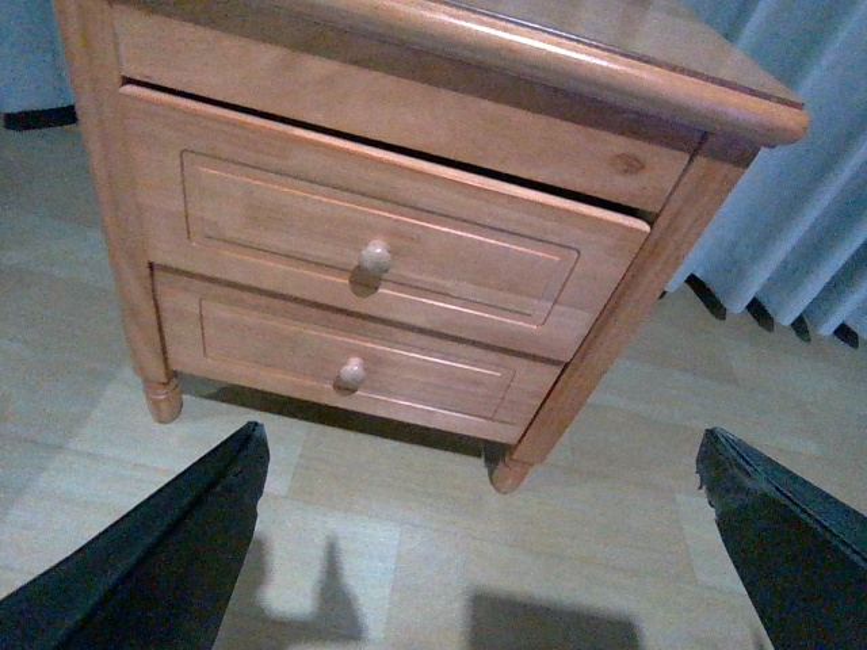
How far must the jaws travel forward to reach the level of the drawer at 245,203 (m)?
0.299 meters.
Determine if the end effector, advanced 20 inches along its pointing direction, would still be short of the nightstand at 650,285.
No.
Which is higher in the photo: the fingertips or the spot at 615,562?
The fingertips.
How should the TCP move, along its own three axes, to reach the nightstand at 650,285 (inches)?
Right by 6.0 inches, down by 3.9 inches, forward by 11.3 inches.
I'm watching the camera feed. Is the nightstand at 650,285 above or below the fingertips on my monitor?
Above.
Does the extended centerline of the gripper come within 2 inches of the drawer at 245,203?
No.
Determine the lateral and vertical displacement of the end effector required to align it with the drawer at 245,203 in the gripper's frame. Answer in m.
Left by 0.141 meters, down by 0.042 meters.
